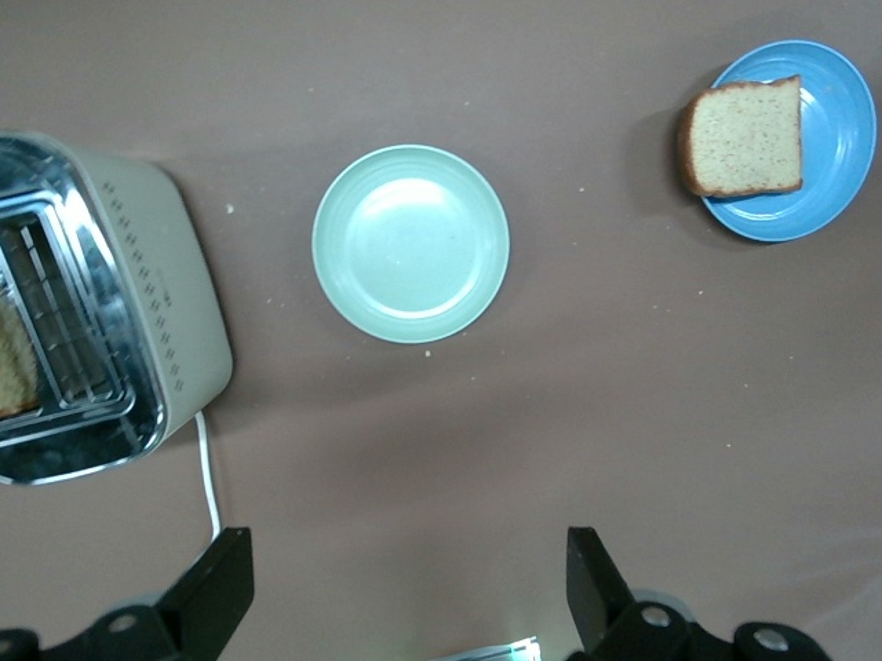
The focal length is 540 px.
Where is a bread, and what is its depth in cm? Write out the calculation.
Position in the image: (744, 138)
Opposite edges: (736, 83), (747, 194)
Size in the image = √((747 - 736)² + (194 - 83)²) = 112 px
Physical size ≈ 10.8 cm
Distance = focal length · physical size / size in the image = 540 · 10.8 / 112 = 52.1 cm
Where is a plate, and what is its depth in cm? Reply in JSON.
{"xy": [844, 153], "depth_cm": 56.4}
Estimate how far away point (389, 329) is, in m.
0.565
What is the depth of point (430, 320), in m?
0.570
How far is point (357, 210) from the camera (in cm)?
54.2
